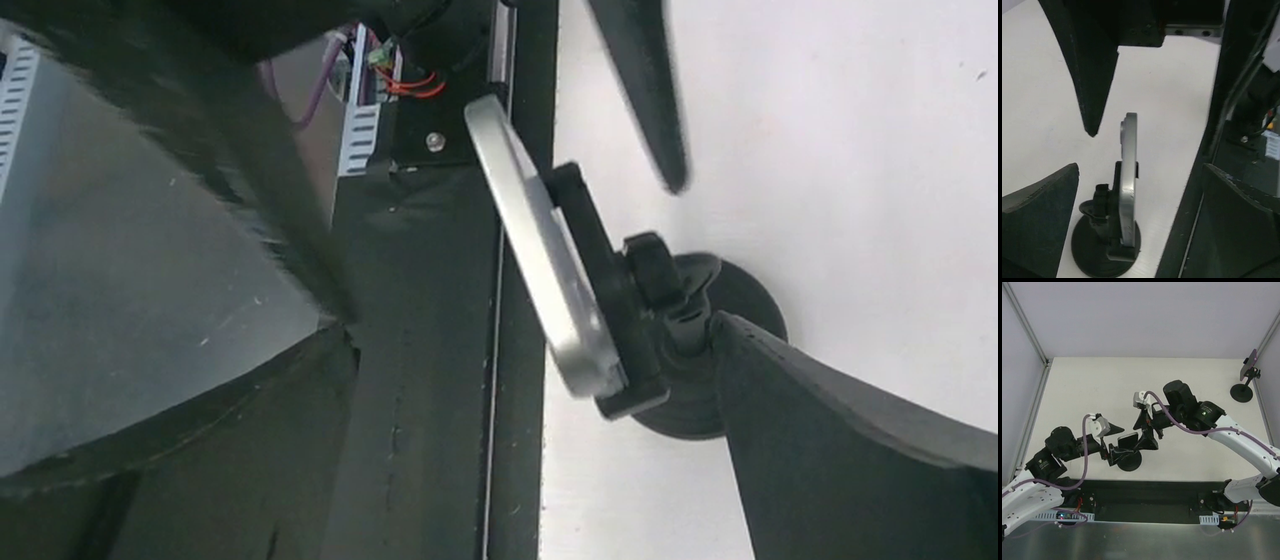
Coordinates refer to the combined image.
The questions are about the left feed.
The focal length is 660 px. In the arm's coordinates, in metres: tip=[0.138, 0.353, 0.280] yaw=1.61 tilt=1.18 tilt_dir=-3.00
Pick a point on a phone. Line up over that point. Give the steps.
Phone: pixel (537, 250)
Going straight down, the gripper lands at: (635, 407)
Gap right in the image ≈ 0.006 m (as if seen from straight overhead; perspective puts the point's pixel left of the landing spot)
Gap up in the image ≈ 0.014 m
Image right, in the arm's axes = (cos(yaw), sin(yaw)) = (cos(1.61), sin(1.61)) = (-0.039, 0.999)
Image up, in the arm's axes = (-sin(yaw), cos(yaw)) = (-0.999, -0.039)
Move = gap right × image right + gap up × image up = 0.006 × (-0.039, 0.999) + 0.014 × (-0.999, -0.039) = (-0.014, 0.005) m
Target = tip + move = (0.138, 0.353) + (-0.014, 0.005) = (0.124, 0.358) m
Length of the move = √((-0.014)² + 0.005²) = 0.015 m
Lined up before moving (within 0.02 m)? 0.015 < 0.02, so yes
